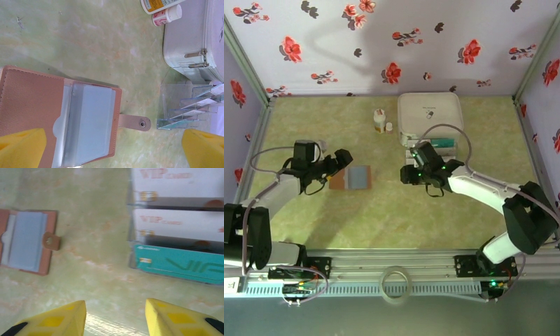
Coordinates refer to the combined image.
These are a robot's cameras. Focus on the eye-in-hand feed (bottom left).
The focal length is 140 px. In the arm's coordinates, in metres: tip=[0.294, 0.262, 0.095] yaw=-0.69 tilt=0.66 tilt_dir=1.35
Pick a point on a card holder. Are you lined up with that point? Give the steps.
Card holder: pixel (26, 241)
Where the gripper would land, going straight down: (137, 290)
Gap right in the image: about -0.175 m
Gap up in the image: about 0.076 m
Image right, in the arm's axes = (cos(yaw), sin(yaw)) = (cos(-0.69), sin(-0.69)) = (0.771, -0.637)
Image up, in the arm's axes = (-sin(yaw), cos(yaw)) = (0.637, 0.771)
Move = gap right * image right + gap up * image up = -0.175 * (0.771, -0.637) + 0.076 * (0.637, 0.771) = (-0.087, 0.170) m
Goal = tip + move = (0.294, 0.262) + (-0.087, 0.170) = (0.207, 0.432) m
Length of the move = sqrt((-0.087)^2 + 0.170^2) = 0.191 m
Lined up (within 0.02 m)? 0.191 >= 0.02, so no
